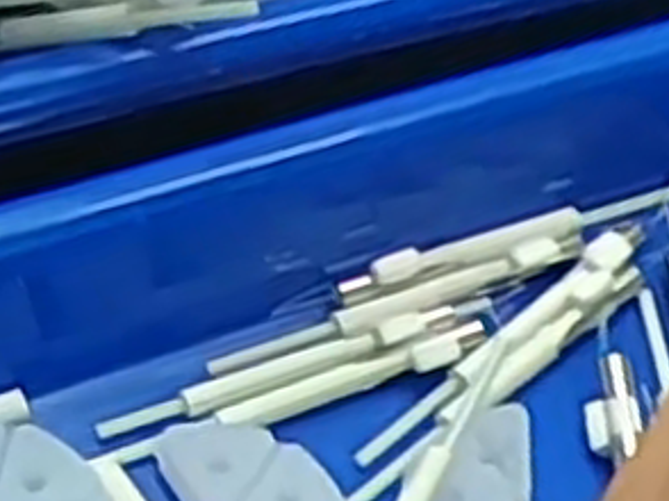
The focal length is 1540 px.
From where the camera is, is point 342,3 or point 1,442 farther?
point 342,3

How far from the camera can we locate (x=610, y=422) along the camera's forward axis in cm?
24.4

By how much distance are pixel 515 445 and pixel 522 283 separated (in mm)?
36

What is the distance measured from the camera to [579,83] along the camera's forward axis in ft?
0.888

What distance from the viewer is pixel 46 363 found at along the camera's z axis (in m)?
0.245

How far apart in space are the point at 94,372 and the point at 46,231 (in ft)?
0.089

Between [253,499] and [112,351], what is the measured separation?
41 millimetres

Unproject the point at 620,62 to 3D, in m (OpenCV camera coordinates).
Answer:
(0.050, -0.033, 0.273)

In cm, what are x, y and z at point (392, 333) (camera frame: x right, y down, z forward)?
(1.0, 1.4, 25.4)

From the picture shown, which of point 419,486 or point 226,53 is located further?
point 226,53

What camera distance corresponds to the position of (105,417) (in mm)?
241

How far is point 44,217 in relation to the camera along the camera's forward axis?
0.764 feet

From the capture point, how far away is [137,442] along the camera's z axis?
0.779 ft

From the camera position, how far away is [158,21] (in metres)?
0.249

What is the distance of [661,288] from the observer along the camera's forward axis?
26.9 cm

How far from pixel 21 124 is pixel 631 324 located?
0.355 feet

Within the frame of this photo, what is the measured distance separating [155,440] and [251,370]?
0.020 m

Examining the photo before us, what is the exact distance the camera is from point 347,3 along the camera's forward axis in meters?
0.266

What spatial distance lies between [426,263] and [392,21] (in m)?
0.043

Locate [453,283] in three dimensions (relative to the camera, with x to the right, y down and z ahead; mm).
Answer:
(20, 6, 263)
